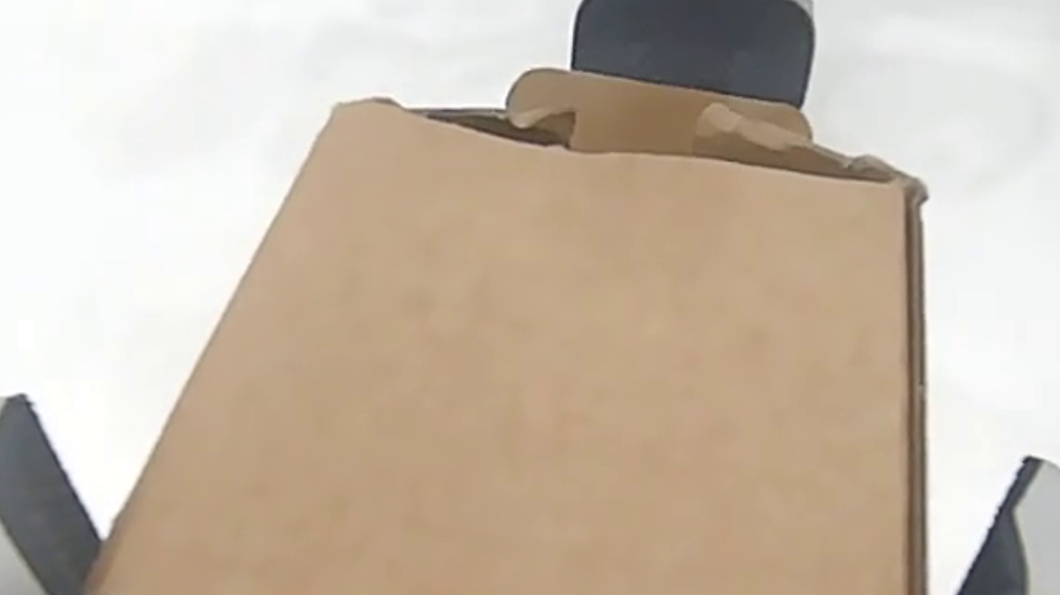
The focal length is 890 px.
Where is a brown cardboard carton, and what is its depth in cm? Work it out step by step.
Pixel: (530, 493)
Edges: (193, 374), (920, 525)
Size in the image = √((920 − 193)² + (525 − 374)²) = 743 px
Physical size ≈ 8.0 cm
Depth = focal length × physical size ÷ size in the image = 890 × 8.0 ÷ 743 = 9.6 cm
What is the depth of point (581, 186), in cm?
11.6
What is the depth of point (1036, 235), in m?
0.224
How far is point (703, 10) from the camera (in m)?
0.211
